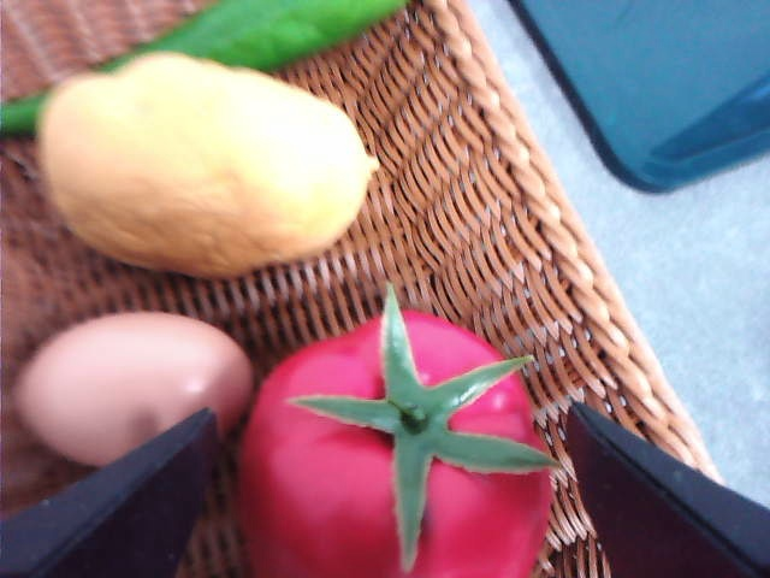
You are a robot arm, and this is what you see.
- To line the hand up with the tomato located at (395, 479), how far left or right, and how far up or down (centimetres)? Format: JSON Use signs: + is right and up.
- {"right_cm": -0.1, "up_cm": -0.6}
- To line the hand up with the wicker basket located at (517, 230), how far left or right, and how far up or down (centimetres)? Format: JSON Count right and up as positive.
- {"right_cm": 3.8, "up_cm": 2.8}
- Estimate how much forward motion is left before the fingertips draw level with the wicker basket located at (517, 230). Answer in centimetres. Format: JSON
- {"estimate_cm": 6.2}
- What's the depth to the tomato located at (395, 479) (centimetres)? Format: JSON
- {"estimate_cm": 11.4}
